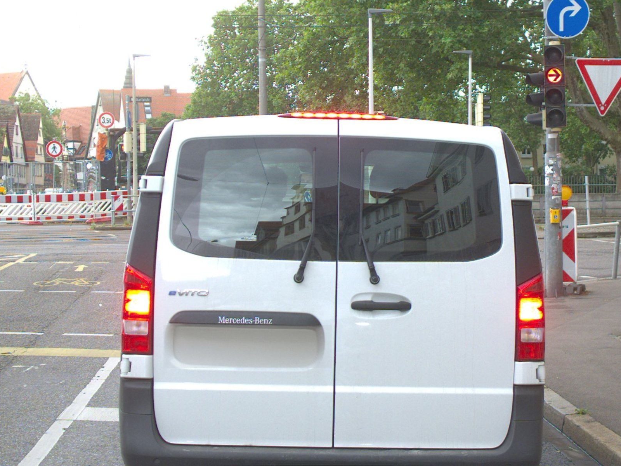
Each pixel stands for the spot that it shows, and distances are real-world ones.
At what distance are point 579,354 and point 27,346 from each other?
5.09 meters

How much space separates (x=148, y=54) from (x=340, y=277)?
35633mm

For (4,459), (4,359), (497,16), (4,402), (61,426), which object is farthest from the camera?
(497,16)

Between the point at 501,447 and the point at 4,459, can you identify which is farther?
the point at 4,459

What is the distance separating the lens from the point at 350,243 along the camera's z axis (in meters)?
5.49

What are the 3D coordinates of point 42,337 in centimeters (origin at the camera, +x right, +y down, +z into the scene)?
(-265, 103, 1318)

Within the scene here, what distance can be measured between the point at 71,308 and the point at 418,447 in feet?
36.1

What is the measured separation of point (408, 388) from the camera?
18.0 feet

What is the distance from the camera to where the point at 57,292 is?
1790 cm

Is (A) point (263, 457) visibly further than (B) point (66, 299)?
No

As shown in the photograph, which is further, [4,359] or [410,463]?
[4,359]

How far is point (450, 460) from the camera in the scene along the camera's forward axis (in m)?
5.47

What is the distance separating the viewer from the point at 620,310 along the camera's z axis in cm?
1595

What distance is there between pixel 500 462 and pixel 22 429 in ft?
13.2

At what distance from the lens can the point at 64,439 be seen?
828 centimetres

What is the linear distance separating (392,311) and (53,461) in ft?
9.86

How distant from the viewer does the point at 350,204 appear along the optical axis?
5.44 m

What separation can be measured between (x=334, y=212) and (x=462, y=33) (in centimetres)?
3652

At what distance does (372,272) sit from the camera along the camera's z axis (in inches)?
213

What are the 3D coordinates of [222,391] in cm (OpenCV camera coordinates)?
(-36, 64, 545)

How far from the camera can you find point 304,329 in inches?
214

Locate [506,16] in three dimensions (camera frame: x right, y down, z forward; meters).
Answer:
(6.39, -7.02, 43.37)

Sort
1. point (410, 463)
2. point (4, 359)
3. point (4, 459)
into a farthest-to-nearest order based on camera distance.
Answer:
1. point (4, 359)
2. point (4, 459)
3. point (410, 463)
